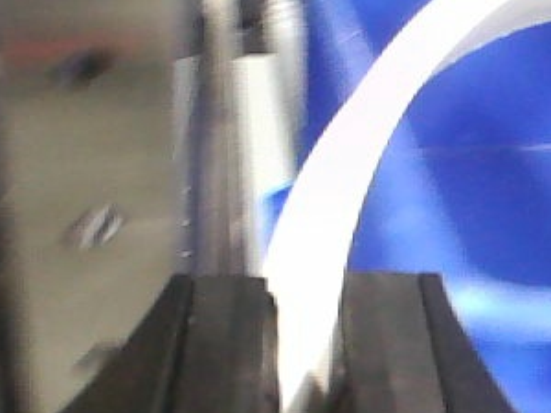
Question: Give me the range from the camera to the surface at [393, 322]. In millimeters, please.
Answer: 102mm

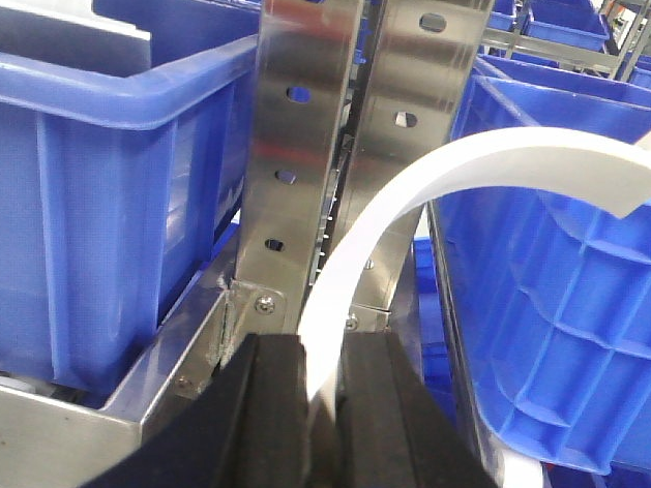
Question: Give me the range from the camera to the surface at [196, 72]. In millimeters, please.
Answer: 253mm

